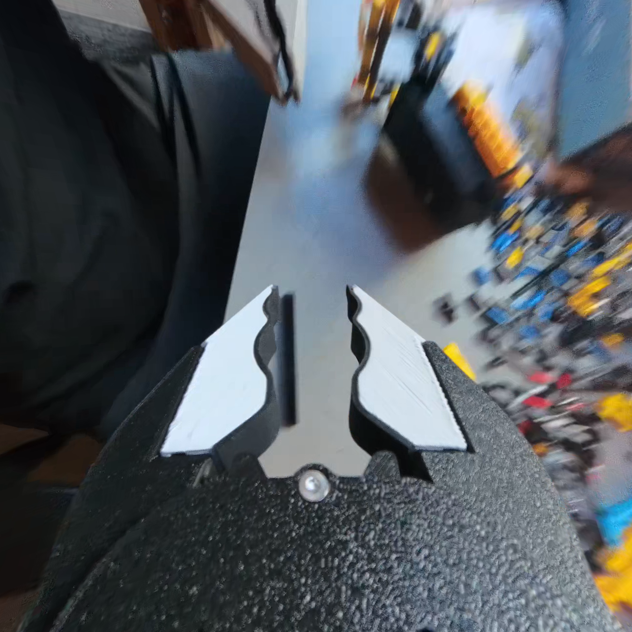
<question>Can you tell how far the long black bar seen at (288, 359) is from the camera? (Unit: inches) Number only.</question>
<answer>8.3</answer>
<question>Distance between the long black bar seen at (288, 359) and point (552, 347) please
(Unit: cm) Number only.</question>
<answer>23.0</answer>
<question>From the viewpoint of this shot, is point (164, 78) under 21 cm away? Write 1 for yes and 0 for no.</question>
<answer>0</answer>
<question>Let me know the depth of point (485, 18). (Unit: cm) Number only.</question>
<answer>23.9</answer>
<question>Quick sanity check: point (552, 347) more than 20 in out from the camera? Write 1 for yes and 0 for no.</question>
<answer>0</answer>
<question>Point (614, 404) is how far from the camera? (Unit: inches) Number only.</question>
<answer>9.0</answer>
